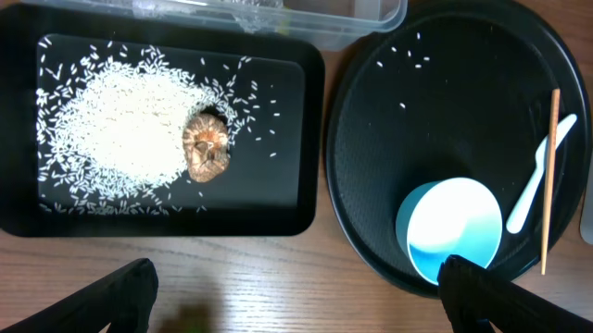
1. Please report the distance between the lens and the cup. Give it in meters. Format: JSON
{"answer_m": 0.361}
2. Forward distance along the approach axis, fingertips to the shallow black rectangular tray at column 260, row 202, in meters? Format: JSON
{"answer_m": 0.203}
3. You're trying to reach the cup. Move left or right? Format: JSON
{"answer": "right"}
